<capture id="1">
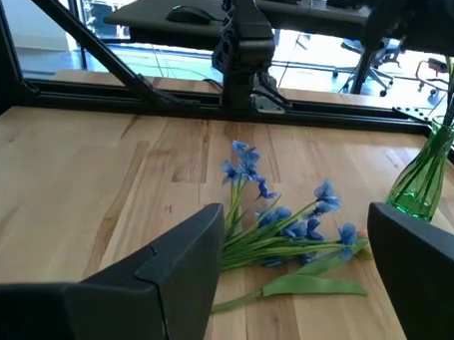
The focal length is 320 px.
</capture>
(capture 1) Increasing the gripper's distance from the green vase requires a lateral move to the left.
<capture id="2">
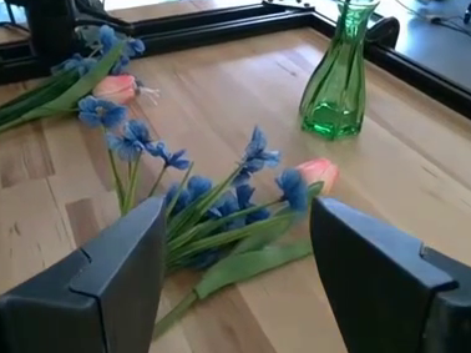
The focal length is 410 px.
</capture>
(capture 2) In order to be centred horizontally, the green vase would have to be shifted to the left.
